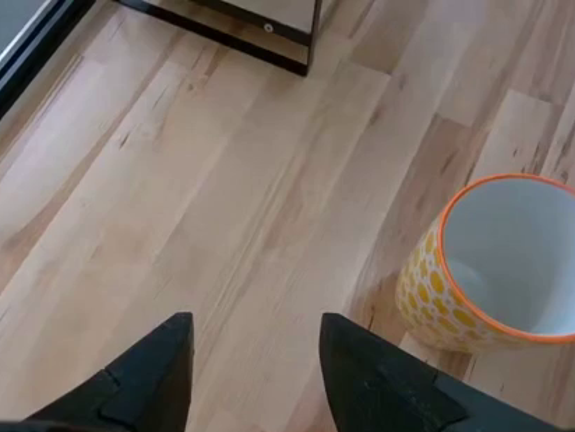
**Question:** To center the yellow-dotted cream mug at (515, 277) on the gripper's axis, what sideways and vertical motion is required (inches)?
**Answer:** Right 6.7 inches, then down 2.0 inches

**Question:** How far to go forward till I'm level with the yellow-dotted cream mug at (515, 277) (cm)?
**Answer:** ~15.9 centimetres

